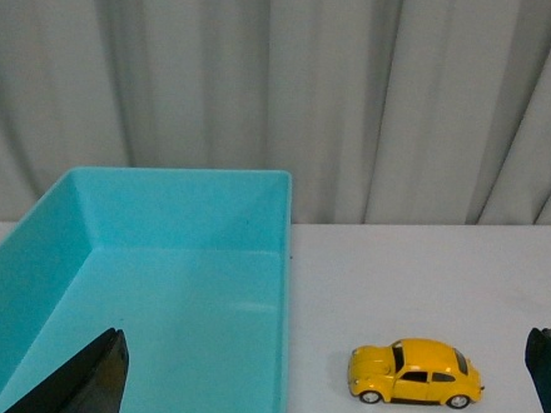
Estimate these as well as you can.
When the surface at <371, 220> and the toy at <415, 373> are compared by distance to the camera, the closer is the toy at <415, 373>.
The camera sees the bin at <125, 295> at a depth of 508 mm.
In camera coordinates, the surface at <10, 275> has a depth of 414 mm.
Of the two, the surface at <279, 169> and the surface at <393, 352>, the one nearest the camera is the surface at <393, 352>.
